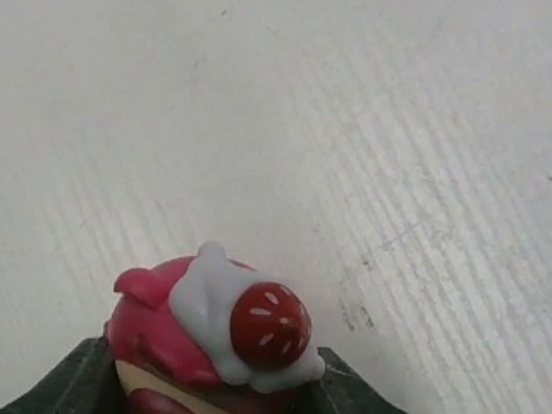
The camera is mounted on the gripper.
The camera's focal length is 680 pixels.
- Is pixel (516, 363) more than 300 millimeters from where the picture was taken? Answer yes or no.
- no
- depth from camera for pixel (284, 14)
(in mm)
- Its depth is about 176 millimeters.
- Checking: how far is pixel (372, 66) from my camera right now? (in mm)
- 170 millimeters or so.
